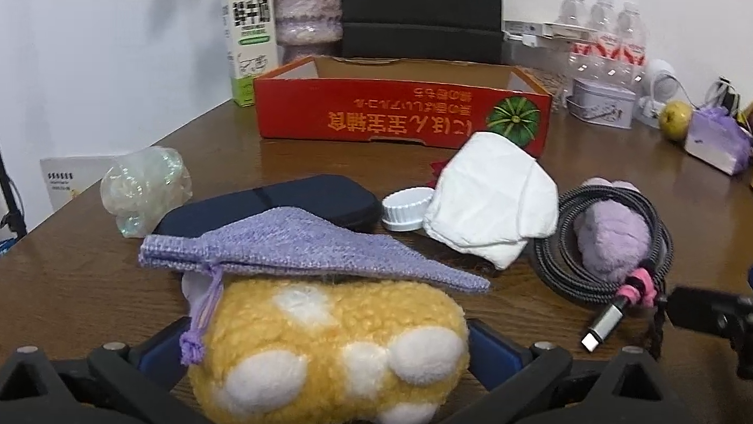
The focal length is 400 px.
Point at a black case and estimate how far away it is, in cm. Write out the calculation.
Pixel: (339, 201)
Opposite edges: (177, 208), (379, 202)
Apparent size = √((379 - 177)² + (208 - 202)²) = 202 px
Actual size ≈ 13.7 cm
Depth = focal length × actual size / apparent size = 400 × 13.7 / 202 = 27.1 cm
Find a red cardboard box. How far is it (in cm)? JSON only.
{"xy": [433, 103], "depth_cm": 39.3}
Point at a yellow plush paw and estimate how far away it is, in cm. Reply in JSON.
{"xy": [298, 354], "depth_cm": 11.1}
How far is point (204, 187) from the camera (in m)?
0.35
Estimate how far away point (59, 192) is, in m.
1.05
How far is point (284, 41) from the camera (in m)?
0.61
